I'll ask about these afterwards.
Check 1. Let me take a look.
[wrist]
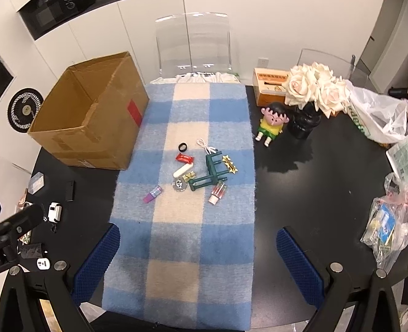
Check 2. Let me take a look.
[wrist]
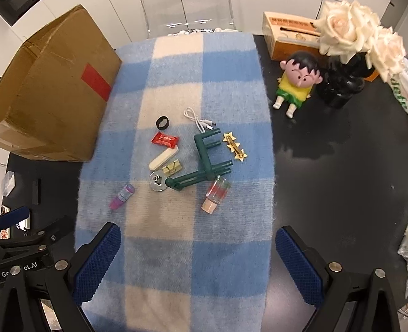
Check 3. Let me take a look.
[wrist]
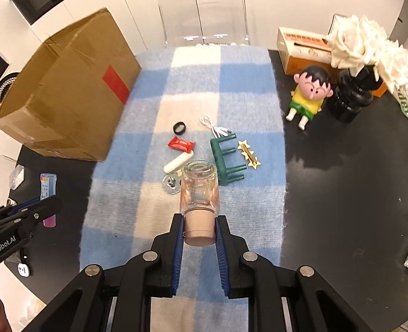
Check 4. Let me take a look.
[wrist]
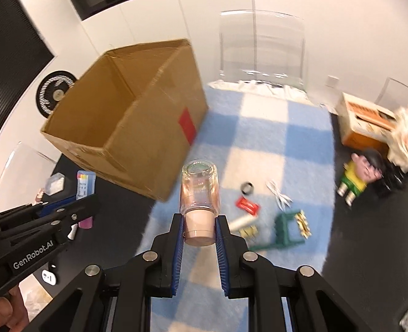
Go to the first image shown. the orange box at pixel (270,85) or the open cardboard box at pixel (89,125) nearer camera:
open cardboard box
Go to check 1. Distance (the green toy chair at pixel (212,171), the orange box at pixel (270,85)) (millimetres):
368
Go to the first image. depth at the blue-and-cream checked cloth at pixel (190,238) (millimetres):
440
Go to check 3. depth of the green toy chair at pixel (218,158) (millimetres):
275
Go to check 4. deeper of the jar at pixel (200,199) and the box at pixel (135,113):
box
